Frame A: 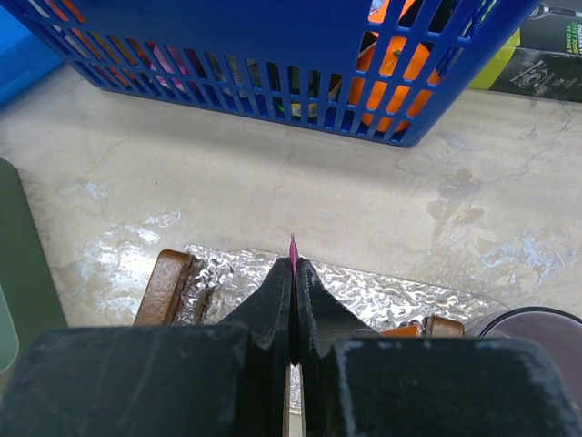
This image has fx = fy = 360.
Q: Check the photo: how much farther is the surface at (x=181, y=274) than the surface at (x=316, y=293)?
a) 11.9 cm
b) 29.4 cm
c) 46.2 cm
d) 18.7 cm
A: a) 11.9 cm
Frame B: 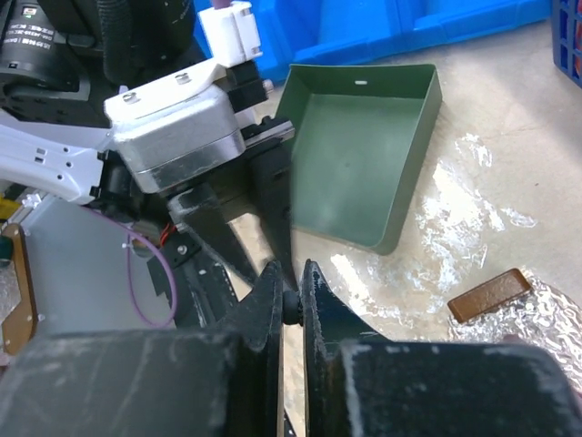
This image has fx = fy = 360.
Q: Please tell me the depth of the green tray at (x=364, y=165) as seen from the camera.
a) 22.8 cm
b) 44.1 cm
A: b) 44.1 cm
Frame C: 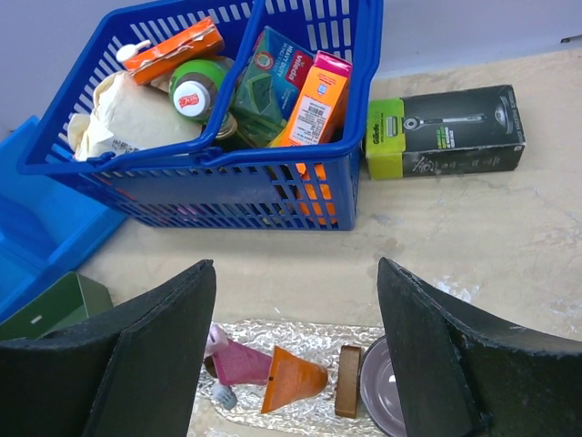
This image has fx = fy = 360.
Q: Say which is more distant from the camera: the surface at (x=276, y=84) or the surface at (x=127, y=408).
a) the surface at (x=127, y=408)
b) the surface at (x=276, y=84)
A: b) the surface at (x=276, y=84)
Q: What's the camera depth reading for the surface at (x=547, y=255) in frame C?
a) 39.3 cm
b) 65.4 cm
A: a) 39.3 cm
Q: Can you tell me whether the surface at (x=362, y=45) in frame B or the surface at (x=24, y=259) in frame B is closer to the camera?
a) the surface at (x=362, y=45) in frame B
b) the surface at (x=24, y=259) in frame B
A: a) the surface at (x=362, y=45) in frame B
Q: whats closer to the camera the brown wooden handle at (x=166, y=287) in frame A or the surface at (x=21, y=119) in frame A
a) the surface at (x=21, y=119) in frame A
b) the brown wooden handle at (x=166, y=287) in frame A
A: b) the brown wooden handle at (x=166, y=287) in frame A
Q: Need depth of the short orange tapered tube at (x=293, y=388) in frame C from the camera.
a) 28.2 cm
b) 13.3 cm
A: a) 28.2 cm
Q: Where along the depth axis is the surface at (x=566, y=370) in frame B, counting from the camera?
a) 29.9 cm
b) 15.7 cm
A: a) 29.9 cm
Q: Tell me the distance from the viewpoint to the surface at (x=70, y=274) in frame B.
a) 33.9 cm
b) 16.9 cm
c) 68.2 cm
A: c) 68.2 cm
